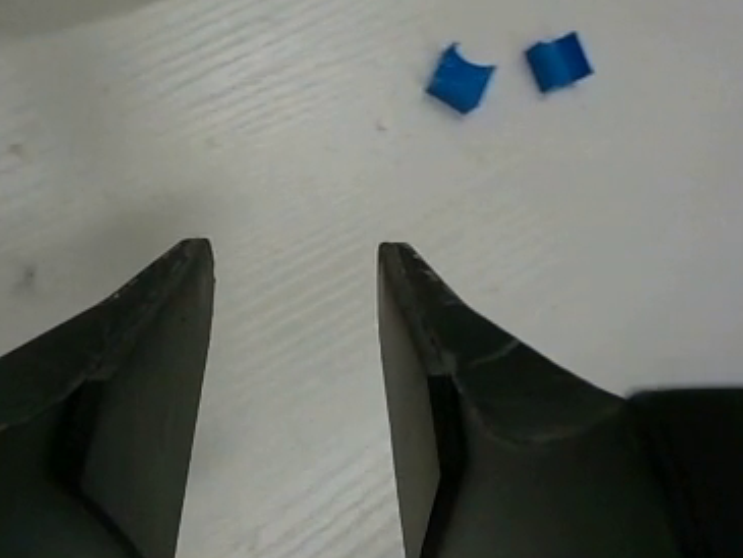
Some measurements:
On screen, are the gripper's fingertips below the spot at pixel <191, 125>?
Yes.
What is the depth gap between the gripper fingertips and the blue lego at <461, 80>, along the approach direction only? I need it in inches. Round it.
Roughly 4 inches.
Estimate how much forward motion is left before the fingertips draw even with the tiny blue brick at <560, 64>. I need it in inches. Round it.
Roughly 4 inches.
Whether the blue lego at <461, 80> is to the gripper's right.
Yes.
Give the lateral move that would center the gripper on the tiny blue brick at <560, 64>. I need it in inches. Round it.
Right: 3 inches.
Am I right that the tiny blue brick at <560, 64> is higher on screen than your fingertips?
Yes.
